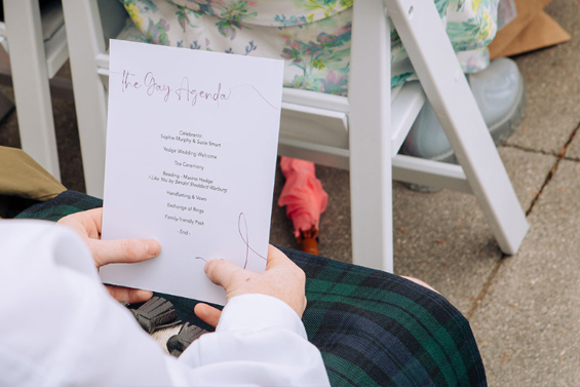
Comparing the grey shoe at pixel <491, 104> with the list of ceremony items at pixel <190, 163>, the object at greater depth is the grey shoe.
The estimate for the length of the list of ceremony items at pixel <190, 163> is 8.3in.
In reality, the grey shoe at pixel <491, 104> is 4.4in wide.
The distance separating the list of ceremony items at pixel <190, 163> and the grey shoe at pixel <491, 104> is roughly 29.0in.
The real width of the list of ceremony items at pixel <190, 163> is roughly 5.7in.
